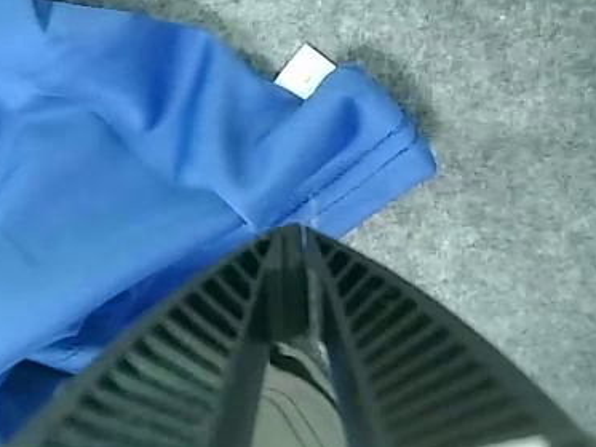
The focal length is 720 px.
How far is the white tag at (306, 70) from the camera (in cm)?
23.0
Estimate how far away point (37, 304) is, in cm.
19.7
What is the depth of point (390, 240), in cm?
24.2
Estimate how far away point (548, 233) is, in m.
0.24
